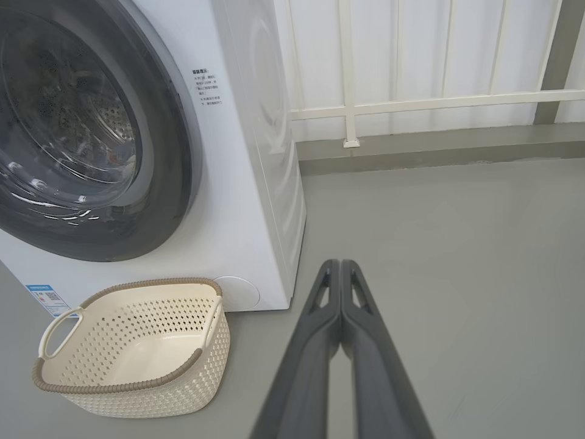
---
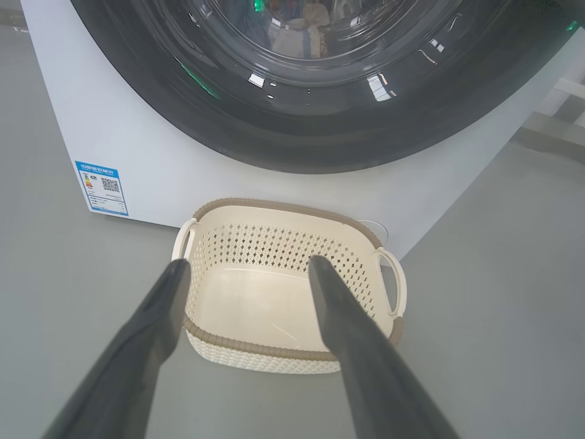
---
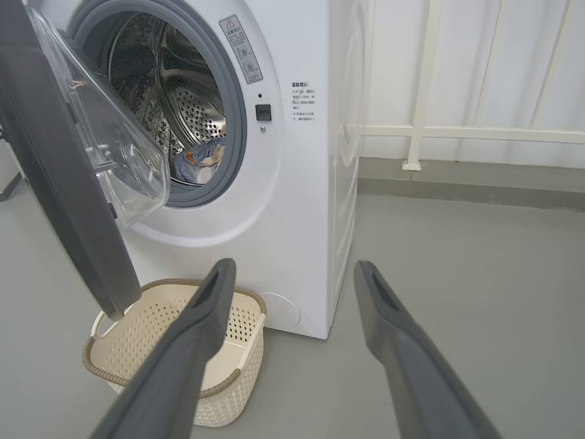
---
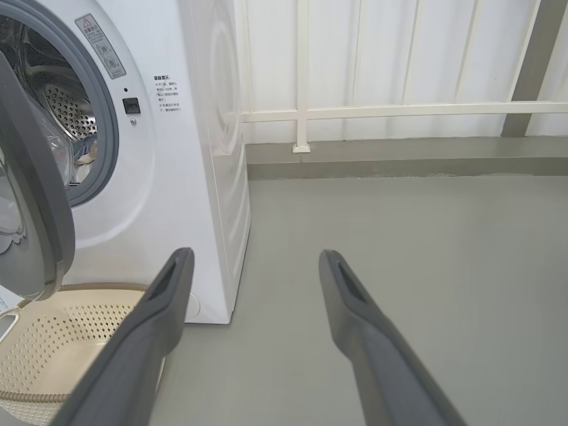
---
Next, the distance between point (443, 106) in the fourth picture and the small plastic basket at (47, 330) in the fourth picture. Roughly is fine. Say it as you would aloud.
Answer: one thousand three hundred ninety-three millimetres
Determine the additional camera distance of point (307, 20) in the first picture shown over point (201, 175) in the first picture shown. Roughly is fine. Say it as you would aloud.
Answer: six hundred eleven millimetres
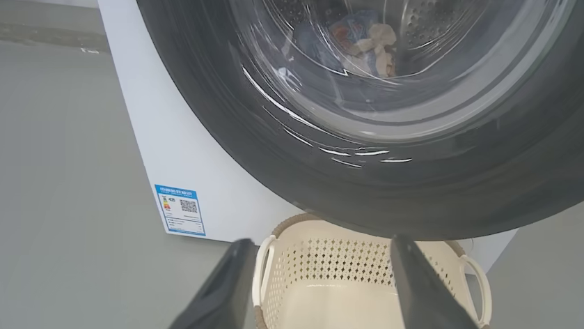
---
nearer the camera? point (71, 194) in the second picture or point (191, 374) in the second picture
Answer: point (191, 374) in the second picture
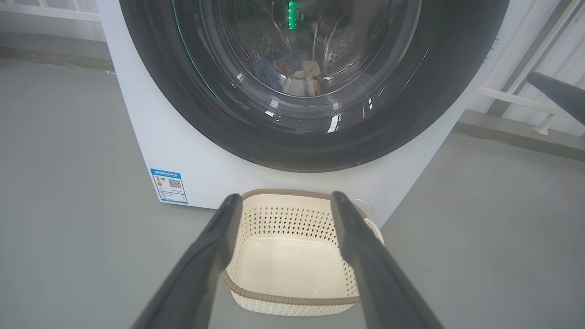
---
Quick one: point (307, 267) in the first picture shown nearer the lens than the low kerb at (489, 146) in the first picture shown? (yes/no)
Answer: yes
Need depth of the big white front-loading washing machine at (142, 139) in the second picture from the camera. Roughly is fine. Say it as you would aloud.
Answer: three hundred seventy-four millimetres
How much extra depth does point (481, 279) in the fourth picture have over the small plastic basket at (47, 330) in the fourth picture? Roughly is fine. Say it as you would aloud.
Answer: two hundred two millimetres
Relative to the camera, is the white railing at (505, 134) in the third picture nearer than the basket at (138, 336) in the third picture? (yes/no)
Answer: no
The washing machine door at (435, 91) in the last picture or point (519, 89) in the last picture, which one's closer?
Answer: the washing machine door at (435, 91) in the last picture
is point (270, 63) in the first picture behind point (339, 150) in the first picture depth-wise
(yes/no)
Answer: no
